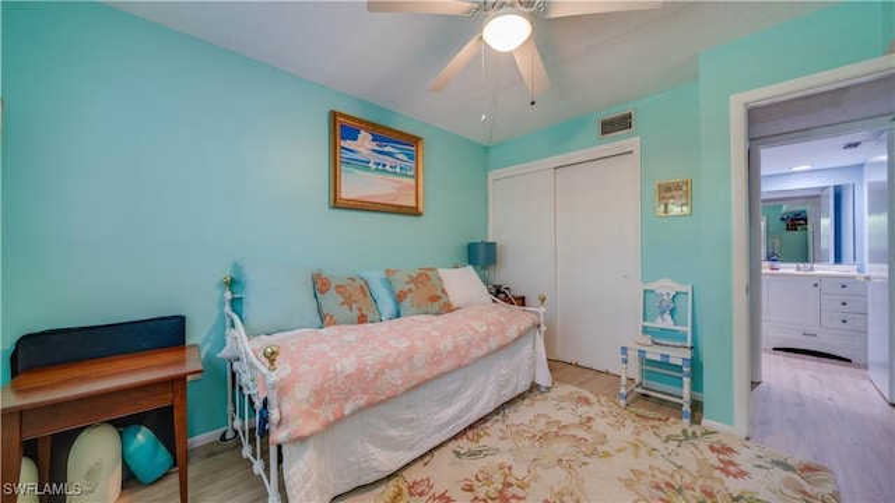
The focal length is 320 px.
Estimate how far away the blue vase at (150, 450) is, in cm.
161.8
